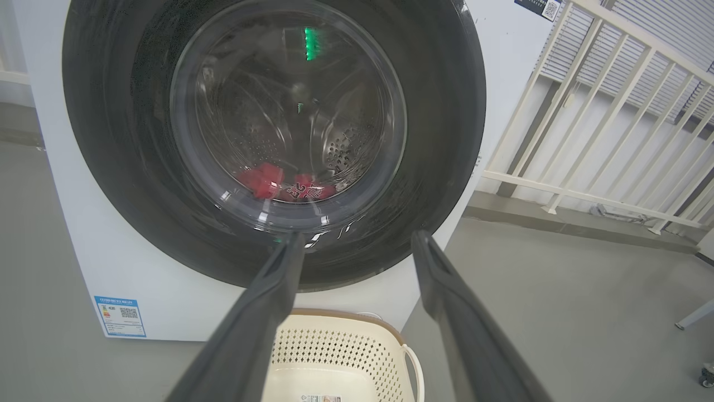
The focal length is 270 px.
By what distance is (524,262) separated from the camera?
124.4 centimetres

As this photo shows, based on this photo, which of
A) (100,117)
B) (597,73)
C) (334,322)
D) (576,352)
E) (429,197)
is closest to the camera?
(100,117)

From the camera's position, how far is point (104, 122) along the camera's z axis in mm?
289

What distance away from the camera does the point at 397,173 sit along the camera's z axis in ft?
1.303

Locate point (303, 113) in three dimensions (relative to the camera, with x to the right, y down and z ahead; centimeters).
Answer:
(-8.6, -16.1, 42.2)

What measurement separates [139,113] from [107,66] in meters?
0.054

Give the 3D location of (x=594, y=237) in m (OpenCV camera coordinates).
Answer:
(1.521, 0.133, 1.703)

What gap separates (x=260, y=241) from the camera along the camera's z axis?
1.379 ft

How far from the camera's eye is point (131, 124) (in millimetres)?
307

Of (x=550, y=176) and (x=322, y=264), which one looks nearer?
(x=322, y=264)

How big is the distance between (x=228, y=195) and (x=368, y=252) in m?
0.234

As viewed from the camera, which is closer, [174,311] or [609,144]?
[174,311]

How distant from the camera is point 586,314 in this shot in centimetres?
100.9

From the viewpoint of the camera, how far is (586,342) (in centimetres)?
87.0

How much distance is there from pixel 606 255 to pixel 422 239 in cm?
203.9

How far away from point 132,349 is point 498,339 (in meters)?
0.703

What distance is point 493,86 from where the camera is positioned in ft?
1.216

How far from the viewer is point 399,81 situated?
1.085ft

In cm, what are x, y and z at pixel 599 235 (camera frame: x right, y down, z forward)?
(154.9, 11.8, 169.4)

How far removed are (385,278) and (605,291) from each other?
1272 millimetres

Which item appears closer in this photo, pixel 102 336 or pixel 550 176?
pixel 102 336

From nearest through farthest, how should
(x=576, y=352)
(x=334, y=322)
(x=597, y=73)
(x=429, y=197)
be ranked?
(x=429, y=197) < (x=334, y=322) < (x=576, y=352) < (x=597, y=73)

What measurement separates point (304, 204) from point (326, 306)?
0.211 meters
